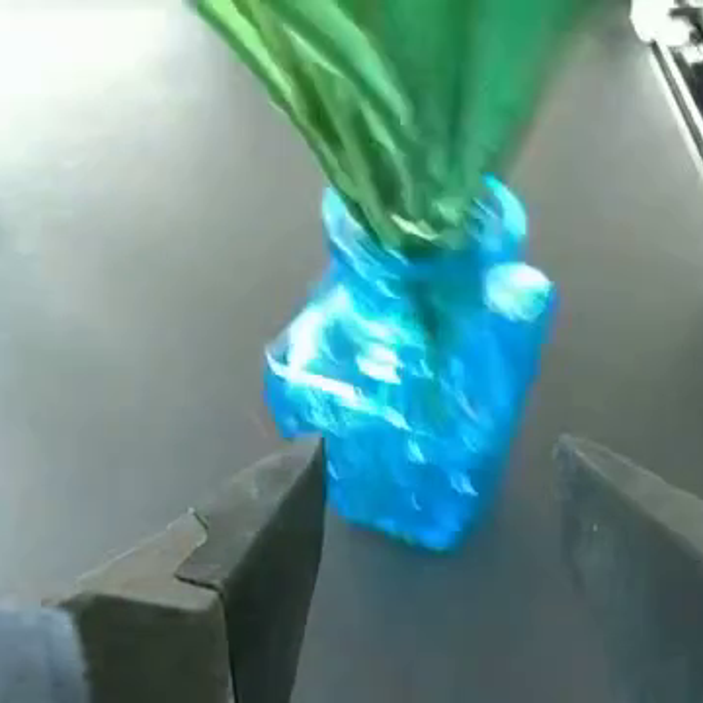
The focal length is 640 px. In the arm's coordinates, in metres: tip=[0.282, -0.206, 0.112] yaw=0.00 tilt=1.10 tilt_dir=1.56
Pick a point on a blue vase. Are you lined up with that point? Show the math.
Blue vase: at (405, 352)
Where the gripper would land, going straight down: (418, 689)
Error right in the picture ≈ -0.006 m
Error up in the picture ≈ 0.053 m
Picture right, in the arm's axes = (cos(yaw), sin(yaw)) = (cos(0.00), sin(0.00)) = (1.000, 0.000)
Picture up, in the arm's axes = (-sin(yaw), cos(yaw)) = (0.000, 1.000)
Move = error right × picture right + error up × picture up = -0.006 × (1.000, 0.000) + 0.053 × (0.000, 1.000) = (-0.006, 0.053) m
New position = tip + move = (0.282, -0.206) + (-0.006, 0.053) = (0.276, -0.153) m
Distance to move = √((-0.006)² + 0.053²) = 0.053 m
Lined up (within 0.02 m)? 0.053 ≥ 0.02, so no
